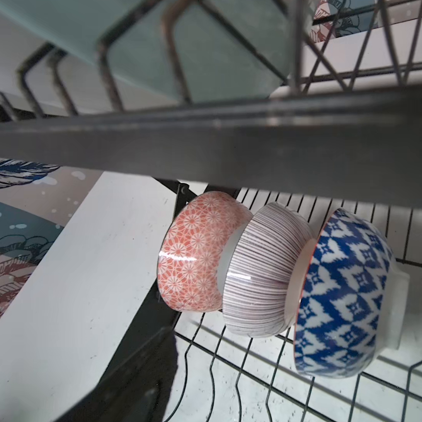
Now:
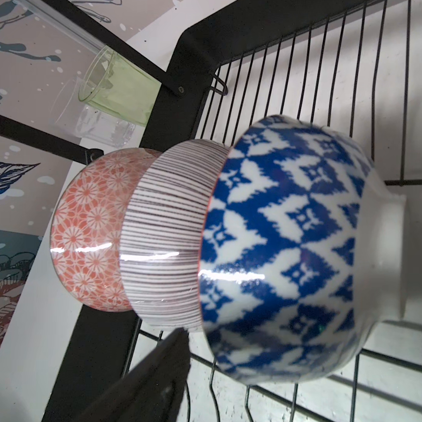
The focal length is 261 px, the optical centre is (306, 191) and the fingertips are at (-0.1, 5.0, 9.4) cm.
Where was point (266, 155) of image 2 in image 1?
[341, 238]
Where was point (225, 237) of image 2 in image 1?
[318, 280]
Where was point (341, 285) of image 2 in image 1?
[373, 319]
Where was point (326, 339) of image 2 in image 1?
[360, 348]
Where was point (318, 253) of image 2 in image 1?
[365, 299]
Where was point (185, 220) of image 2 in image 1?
[272, 259]
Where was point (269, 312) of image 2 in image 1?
[335, 326]
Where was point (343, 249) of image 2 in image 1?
[377, 300]
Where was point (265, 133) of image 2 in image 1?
[339, 223]
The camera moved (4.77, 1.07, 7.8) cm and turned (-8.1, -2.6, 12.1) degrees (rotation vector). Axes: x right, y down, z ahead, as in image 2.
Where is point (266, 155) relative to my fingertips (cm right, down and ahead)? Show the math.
Match in image 1: (341, 238)
Lens distortion: small
Corrected for the turn = (341, 238) rotated by (8.1, 2.6, -12.1) degrees = (358, 192)
Shift in x = 358 − 266 = 92 px
Pixels from centre = 358 − 306 = 52 px
Depth = (focal length × move right − pixels from centre × move ahead) ÷ shift = (261 × 4.77 − 52 × 7.8) ÷ 92 = (1244.97 − 405.6) ÷ 92 = 839.37 ÷ 92 = 9.1 cm
Right of the camera = (x − centre x) × depth ÷ focal length = (266 − 306) × 9.1 ÷ 261 = -1.4 cm
Down from the camera = (y − centre y) × depth ÷ focal length = (155 − 191) × 9.1 ÷ 261 = -1.3 cm
From the fingertips = (right, down, depth) − fingertips = (-1.4, -1.3, 9.1) − (-0.1, 5.0, 9.4) = (-1.3, -6.3, -0.3) cm
Would the fingertips close on that exact spot? no
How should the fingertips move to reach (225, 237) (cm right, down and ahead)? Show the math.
Match in image 1: (318, 280)
Lens distortion: small
Corrected for the turn = (318, 280) rotated by (8.1, 2.6, -12.1) degrees = (343, 236)
Shift in x = 343 − 225 = 118 px
Pixels from centre = 343 − 306 = 37 px
Depth = (focal length × move right − pixels from centre × move ahead) ÷ shift = (261 × 4.77 − 37 × 7.8) ÷ 118 = (1244.97 − 288.6) ÷ 118 = 956.37 ÷ 118 = 8.1 cm
Right of the camera = (x − centre x) × depth ÷ focal length = (225 − 306) × 8.1 ÷ 261 = -2.5 cm
Down from the camera = (y − centre y) × depth ÷ focal length = (237 − 191) × 8.1 ÷ 261 = 1.4 cm
From the fingertips = (right, down, depth) − fingertips = (-2.5, 1.4, 8.1) − (-0.1, 5.0, 9.4) = (-2.4, -3.6, -1.3) cm
Would the fingertips close on that exact spot? no
